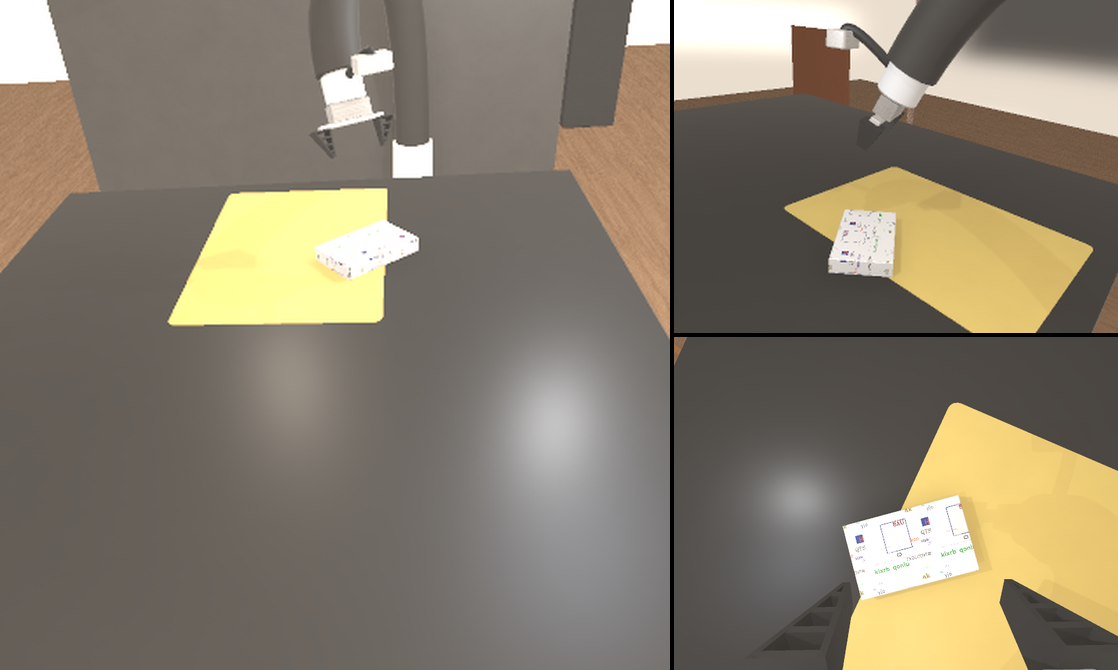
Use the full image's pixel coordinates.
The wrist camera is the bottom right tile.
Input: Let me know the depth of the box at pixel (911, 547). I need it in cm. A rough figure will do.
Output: 28 cm
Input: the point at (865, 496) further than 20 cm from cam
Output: Yes
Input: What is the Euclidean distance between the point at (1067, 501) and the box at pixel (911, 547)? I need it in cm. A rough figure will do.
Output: 21 cm
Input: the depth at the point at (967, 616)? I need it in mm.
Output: 301 mm
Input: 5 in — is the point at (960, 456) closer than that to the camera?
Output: No
